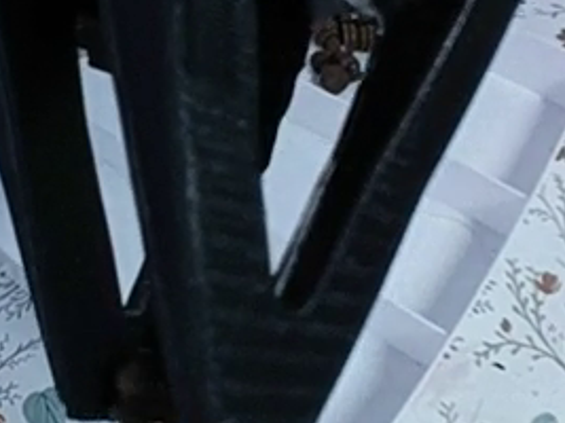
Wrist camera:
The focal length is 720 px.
Q1. Depth to the spot at (13, 398), please.
A1. 28.7cm.

Q2. Range to the spot at (79, 34)?
A2. 10.7cm.

Q3. From where the camera stands, is the spot at (185, 178) or the spot at (430, 47) closer?
A3. The spot at (185, 178).

Q4. Quick check: how far is the spot at (185, 178) from the spot at (13, 398)?
A4. 25.7cm.

